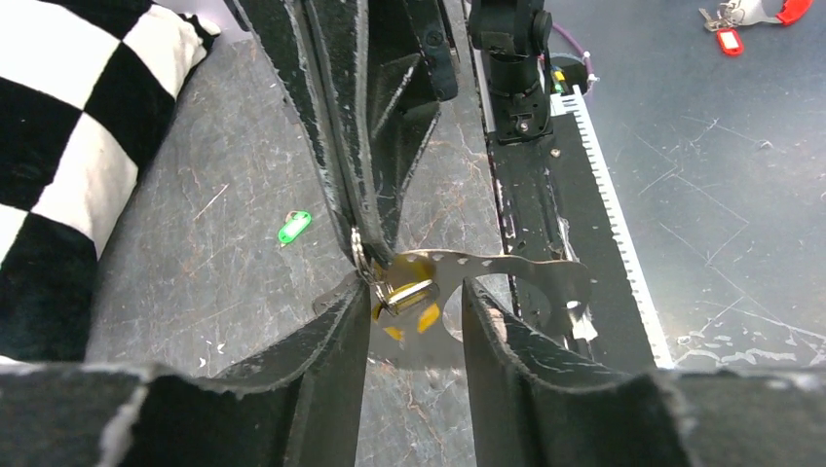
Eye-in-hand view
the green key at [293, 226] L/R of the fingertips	left
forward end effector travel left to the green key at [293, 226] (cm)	26.9
